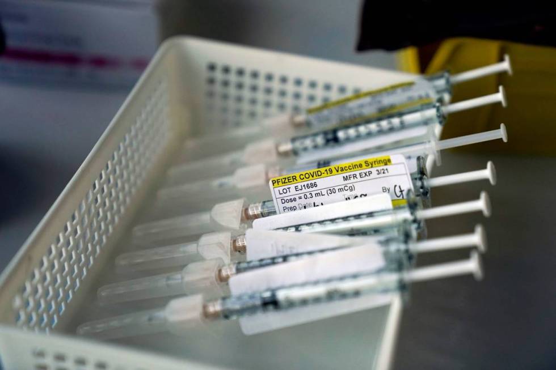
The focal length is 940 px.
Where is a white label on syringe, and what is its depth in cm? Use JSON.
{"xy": [342, 183], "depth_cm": 38.4}
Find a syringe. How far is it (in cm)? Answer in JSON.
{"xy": [273, 300], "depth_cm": 35.3}
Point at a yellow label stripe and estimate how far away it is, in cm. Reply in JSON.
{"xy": [330, 171], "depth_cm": 38.5}
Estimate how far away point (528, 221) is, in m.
0.455
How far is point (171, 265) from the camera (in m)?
0.414
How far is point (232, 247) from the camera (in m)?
0.388
